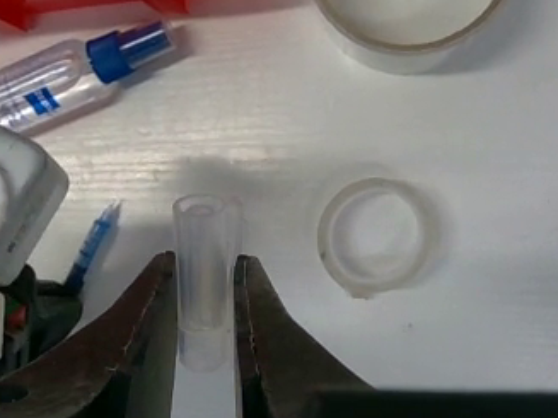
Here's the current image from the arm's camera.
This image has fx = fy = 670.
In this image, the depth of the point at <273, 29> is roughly 32.4 centimetres.
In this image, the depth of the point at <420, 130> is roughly 31.4 centimetres.
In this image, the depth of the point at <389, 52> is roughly 27.4 centimetres.
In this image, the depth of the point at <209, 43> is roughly 32.9 centimetres.
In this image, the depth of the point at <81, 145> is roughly 34.1 centimetres.
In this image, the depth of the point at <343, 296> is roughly 32.1 centimetres.
